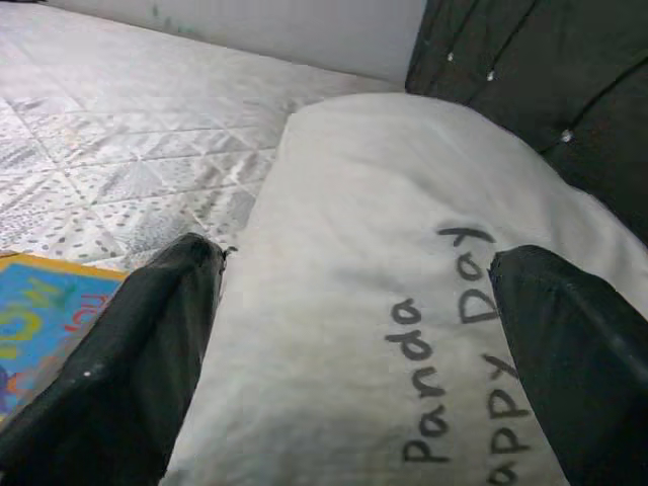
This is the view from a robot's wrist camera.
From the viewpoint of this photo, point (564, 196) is 32.6 cm away.
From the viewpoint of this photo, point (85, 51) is 99.4 cm away.
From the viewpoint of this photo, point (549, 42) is 54.5 cm away.
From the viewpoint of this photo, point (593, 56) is 45.2 cm away.
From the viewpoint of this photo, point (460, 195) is 28.3 cm away.
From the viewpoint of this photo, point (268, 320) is 23.3 cm away.
